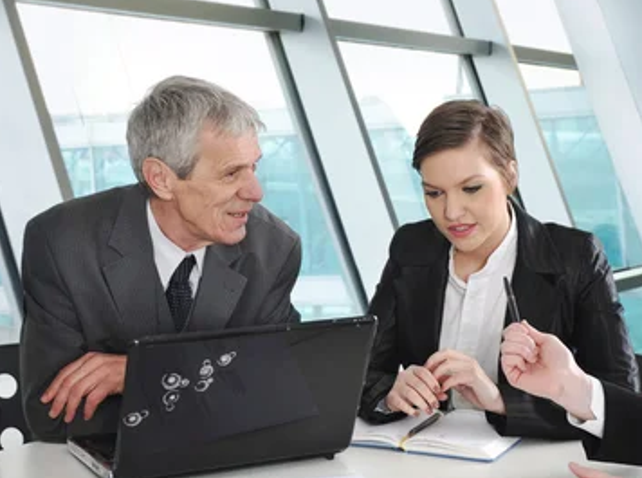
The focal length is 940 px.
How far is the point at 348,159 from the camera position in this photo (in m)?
4.41

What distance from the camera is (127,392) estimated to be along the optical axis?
59.1 inches

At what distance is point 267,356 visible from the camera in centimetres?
157

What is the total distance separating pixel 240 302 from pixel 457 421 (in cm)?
59

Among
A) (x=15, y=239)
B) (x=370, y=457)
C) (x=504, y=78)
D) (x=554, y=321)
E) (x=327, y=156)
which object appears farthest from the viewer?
(x=504, y=78)

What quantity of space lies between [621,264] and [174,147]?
444cm

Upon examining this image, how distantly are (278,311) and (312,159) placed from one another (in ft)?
7.40

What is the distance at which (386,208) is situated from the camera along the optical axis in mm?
4436

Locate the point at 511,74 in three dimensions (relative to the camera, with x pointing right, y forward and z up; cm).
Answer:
(111, 544, 96)

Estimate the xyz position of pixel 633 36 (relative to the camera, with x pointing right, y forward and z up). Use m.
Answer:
(1.46, 4.29, 0.94)

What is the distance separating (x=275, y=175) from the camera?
4.45 metres

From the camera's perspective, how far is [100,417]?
1.93 m

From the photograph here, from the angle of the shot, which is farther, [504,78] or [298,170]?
[504,78]

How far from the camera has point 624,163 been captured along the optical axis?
188 inches

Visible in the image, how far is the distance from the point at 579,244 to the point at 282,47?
2.44 m

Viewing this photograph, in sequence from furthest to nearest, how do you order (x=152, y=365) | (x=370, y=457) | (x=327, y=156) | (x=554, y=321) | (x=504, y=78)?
(x=504, y=78)
(x=327, y=156)
(x=554, y=321)
(x=370, y=457)
(x=152, y=365)

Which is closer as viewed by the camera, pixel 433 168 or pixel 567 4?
pixel 433 168

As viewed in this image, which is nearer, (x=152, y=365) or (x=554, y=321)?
(x=152, y=365)

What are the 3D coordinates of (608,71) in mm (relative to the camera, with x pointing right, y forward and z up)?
(1439, 4620, 839)

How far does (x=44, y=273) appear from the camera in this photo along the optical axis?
215 cm

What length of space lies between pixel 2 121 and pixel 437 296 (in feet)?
5.34

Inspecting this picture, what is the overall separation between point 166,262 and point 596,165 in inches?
179

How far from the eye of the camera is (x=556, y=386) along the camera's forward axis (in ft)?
5.35
